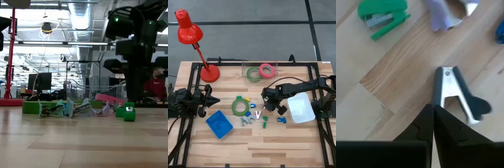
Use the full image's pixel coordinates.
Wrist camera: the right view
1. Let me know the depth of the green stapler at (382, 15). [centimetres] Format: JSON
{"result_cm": 12}
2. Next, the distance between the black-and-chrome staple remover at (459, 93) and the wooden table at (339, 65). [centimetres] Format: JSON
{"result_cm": 11}
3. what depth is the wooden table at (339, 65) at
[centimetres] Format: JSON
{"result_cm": 13}
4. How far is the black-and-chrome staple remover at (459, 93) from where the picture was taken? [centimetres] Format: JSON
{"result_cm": 13}
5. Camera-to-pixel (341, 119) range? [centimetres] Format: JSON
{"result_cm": 14}
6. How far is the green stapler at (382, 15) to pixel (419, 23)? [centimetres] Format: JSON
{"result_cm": 3}
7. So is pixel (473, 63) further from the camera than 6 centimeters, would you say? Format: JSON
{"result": true}
